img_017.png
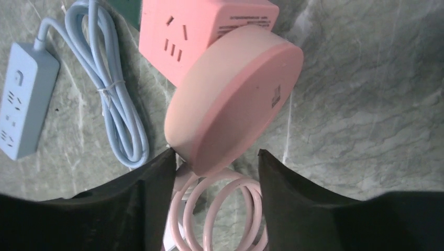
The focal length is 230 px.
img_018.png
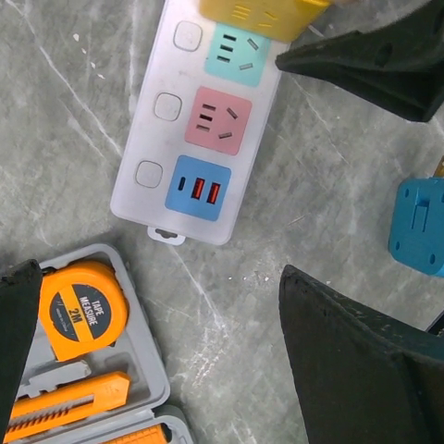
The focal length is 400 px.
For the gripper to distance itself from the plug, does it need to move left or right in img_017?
right
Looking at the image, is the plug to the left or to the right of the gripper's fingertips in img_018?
right
